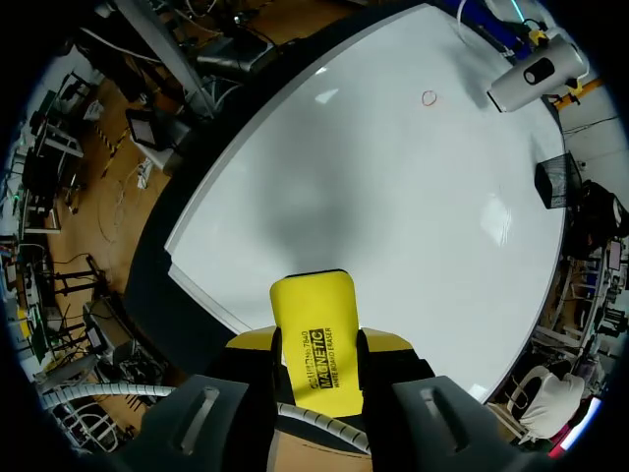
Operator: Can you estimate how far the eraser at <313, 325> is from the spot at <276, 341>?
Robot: 2.0 cm
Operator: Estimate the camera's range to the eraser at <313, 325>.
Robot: 9.8 cm
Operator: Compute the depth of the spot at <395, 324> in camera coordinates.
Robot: 20.4 cm
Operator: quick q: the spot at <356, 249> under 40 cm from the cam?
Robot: Yes
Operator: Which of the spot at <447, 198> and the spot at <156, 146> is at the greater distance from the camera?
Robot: The spot at <156, 146>
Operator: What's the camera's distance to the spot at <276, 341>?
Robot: 9.0 cm
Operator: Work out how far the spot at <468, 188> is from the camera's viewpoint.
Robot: 20.7 cm
